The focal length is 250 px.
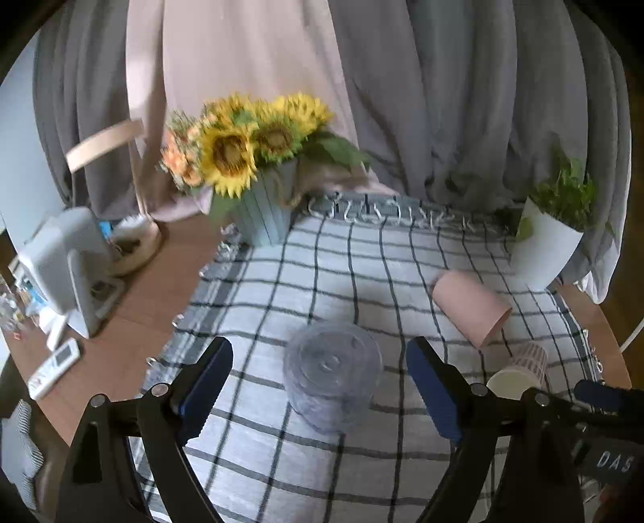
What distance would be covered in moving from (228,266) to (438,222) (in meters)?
0.439

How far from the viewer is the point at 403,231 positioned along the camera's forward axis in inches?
19.28

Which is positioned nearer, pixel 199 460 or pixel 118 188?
pixel 199 460

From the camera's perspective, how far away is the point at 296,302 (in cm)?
34.8

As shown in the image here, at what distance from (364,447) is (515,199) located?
64.1cm

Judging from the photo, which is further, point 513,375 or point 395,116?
point 395,116

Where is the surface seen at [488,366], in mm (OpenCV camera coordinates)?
(223, 123, 253)

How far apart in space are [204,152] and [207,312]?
22.2 cm

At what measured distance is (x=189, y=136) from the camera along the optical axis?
25.8 cm

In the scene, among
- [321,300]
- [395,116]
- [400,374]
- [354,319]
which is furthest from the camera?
[395,116]

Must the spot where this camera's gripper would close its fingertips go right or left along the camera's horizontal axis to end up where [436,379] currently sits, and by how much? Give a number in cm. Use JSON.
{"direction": "right", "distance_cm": 4.2}

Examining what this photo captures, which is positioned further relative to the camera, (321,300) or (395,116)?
(395,116)

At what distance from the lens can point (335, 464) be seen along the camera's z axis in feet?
0.608

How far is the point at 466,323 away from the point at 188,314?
1.263 ft

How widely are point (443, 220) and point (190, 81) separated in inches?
24.34

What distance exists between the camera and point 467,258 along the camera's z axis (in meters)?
0.425

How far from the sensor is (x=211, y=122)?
0.258 m

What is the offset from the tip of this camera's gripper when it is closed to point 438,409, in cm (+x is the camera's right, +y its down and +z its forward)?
(4.2, 1.4, -6.0)

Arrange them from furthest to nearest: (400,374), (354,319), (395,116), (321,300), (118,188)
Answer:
1. (118,188)
2. (395,116)
3. (321,300)
4. (354,319)
5. (400,374)

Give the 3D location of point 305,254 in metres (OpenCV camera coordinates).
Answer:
(-0.025, -0.032, 0.435)

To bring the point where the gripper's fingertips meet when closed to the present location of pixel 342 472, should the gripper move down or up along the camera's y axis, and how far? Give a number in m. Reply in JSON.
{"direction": "down", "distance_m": 0.156}

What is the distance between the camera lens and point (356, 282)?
382 millimetres

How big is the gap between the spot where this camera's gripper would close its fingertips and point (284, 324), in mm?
194

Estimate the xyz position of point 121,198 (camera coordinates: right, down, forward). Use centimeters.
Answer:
(-62.5, -23.6, 56.8)

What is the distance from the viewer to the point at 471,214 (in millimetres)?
477

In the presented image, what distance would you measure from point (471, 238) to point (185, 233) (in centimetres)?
65.8

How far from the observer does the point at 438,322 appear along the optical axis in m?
0.316
